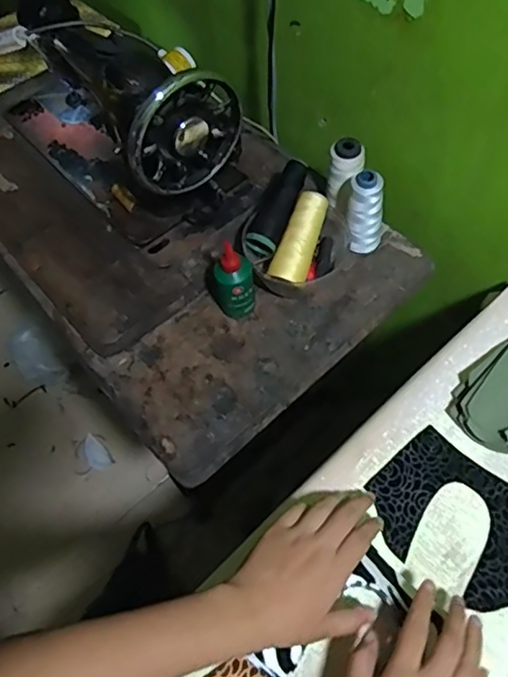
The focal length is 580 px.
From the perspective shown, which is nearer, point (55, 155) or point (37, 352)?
point (55, 155)

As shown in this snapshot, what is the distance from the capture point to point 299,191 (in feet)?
2.139

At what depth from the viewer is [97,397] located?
4.570ft

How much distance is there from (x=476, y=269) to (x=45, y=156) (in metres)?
0.604

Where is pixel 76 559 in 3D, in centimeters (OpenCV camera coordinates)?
(-37.5, 46.0, 129.8)

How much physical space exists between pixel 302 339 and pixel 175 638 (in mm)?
332

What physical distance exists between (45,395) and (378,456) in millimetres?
1064

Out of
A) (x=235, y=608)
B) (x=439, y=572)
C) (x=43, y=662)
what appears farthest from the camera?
(x=439, y=572)

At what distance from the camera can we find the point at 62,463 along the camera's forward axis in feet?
4.427

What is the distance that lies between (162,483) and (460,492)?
2.879ft

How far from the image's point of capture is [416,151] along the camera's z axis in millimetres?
664

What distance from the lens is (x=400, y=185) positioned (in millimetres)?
729

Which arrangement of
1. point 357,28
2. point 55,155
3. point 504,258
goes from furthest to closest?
point 55,155, point 504,258, point 357,28

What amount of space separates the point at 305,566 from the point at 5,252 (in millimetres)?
530

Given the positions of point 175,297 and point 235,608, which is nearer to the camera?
point 235,608

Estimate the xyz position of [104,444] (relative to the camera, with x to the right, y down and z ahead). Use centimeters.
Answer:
(-33.5, 23.2, 134.4)

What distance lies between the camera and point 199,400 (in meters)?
0.627

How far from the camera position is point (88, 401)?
1407 mm

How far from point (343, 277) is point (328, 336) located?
80 mm

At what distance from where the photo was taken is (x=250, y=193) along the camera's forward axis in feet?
2.414

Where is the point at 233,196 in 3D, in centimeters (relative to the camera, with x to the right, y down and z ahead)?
(-2.7, -18.3, 72.7)

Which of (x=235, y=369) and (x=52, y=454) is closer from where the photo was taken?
(x=235, y=369)

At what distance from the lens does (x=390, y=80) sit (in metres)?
0.612
